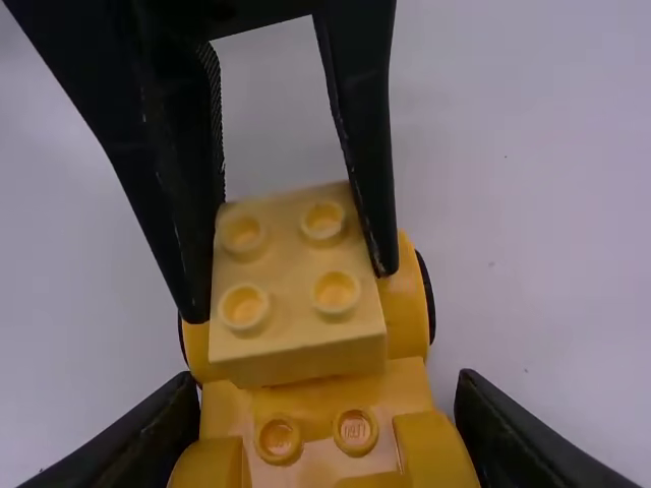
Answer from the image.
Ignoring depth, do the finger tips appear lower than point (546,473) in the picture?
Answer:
No.
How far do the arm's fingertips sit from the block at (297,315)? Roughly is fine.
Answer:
I estimate 3 cm.
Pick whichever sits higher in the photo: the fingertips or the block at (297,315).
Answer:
The block at (297,315) is higher in the photo.
